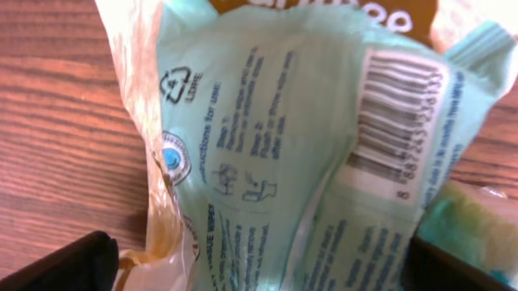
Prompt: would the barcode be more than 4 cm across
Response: no

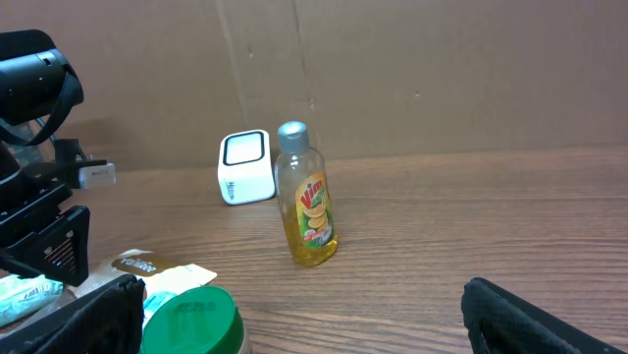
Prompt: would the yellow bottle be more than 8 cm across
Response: no

